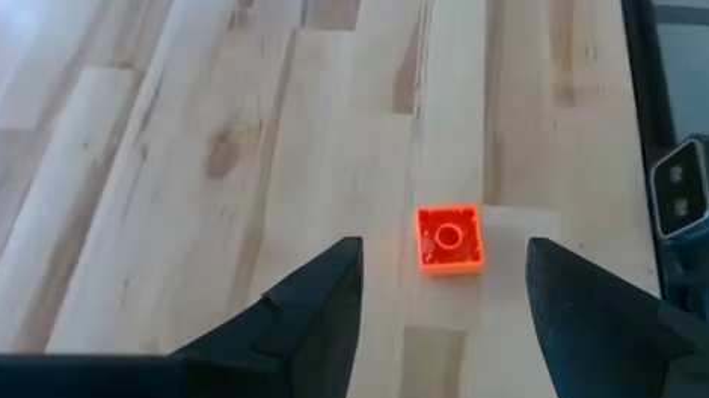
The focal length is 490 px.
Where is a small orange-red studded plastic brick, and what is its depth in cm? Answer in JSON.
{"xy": [445, 223], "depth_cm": 25.0}
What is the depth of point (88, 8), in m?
0.342
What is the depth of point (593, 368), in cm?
7.7
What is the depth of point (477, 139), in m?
0.295
